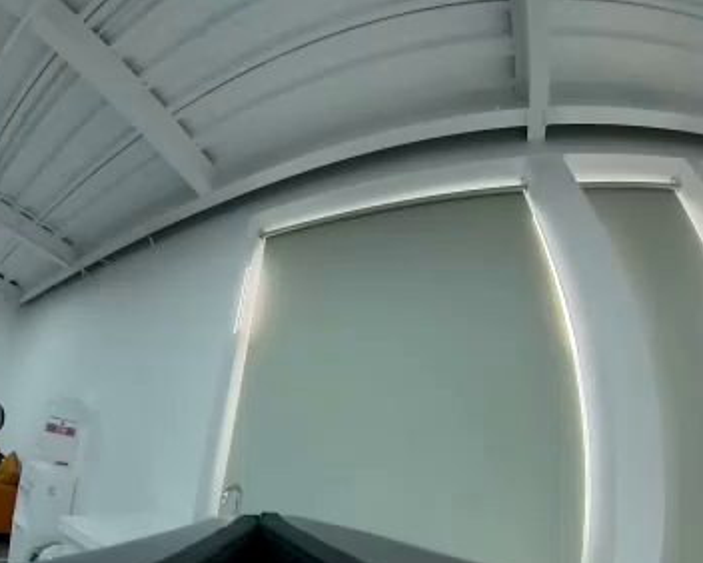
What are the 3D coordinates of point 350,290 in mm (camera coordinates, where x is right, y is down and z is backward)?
(-4, 45, -1597)

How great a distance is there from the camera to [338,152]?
1.73 metres

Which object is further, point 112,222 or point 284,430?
point 112,222

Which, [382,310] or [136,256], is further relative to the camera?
[136,256]

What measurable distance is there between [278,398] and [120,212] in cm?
210.5

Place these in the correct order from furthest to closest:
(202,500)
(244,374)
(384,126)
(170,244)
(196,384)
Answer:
1. (170,244)
2. (384,126)
3. (244,374)
4. (196,384)
5. (202,500)

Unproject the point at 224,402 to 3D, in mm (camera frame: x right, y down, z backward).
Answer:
(-600, 575, -1280)

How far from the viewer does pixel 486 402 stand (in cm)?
114.5

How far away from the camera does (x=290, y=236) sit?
1951mm

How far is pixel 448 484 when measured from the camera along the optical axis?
988 mm

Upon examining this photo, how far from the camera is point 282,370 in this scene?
140.9 cm

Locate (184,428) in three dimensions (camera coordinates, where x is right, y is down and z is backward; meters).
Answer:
(-0.774, 0.681, -1.154)

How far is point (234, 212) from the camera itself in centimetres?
199.6

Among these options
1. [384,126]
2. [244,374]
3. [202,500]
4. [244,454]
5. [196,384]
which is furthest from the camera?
[384,126]

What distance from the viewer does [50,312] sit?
90.94 inches

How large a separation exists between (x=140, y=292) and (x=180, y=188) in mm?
830

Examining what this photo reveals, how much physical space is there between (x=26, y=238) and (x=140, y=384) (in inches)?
85.04

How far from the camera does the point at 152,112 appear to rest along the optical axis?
145.0 cm

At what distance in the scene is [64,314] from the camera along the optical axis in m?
2.15

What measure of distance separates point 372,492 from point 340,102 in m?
1.93

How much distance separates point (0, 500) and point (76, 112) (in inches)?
120.32

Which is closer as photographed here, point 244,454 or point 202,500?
point 202,500

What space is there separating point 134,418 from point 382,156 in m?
2.09
